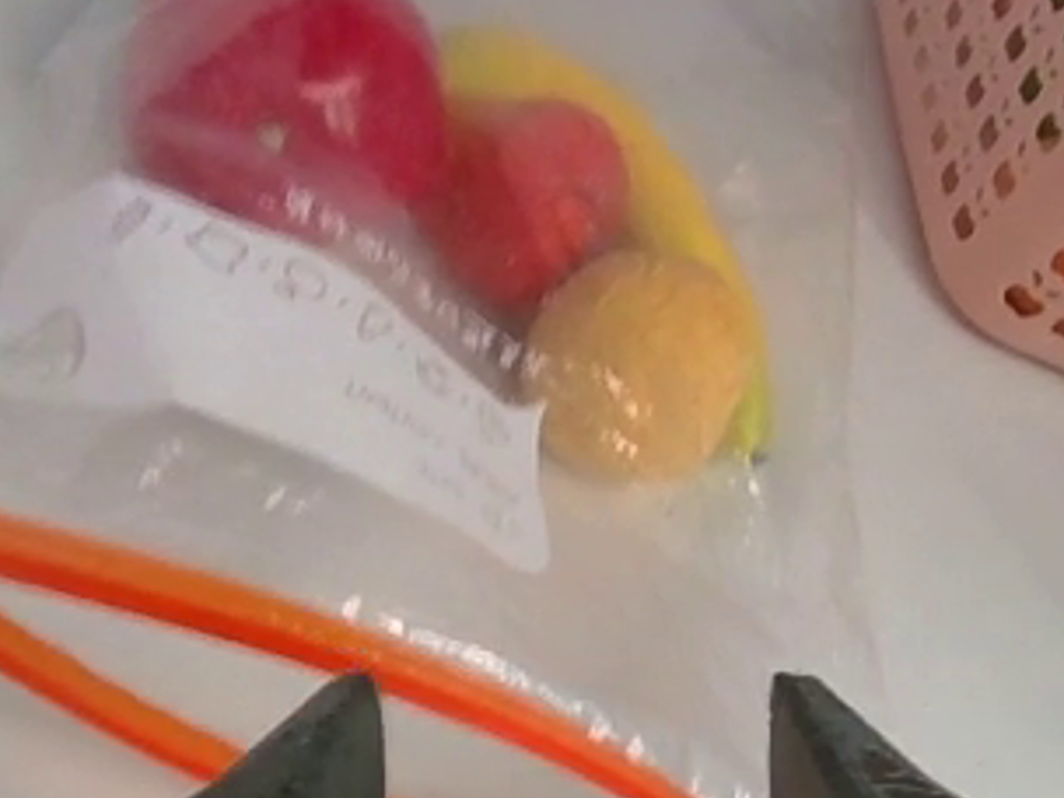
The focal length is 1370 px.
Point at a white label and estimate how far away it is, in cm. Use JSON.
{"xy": [138, 299], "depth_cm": 24.2}
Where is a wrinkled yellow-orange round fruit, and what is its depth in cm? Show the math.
Position in the image: (642, 341)
Opposite edges: (617, 481), (658, 258)
Apparent size = √((658 − 617)² + (481 − 258)²) = 227 px
Physical size ≈ 5.8 cm
Depth = focal length × physical size ÷ apparent size = 1370 × 5.8 ÷ 227 = 35.0 cm
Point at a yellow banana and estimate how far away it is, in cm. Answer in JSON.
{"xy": [488, 61], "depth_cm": 39.2}
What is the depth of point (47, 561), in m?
0.222
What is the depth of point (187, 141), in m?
0.274
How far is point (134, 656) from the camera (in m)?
0.284
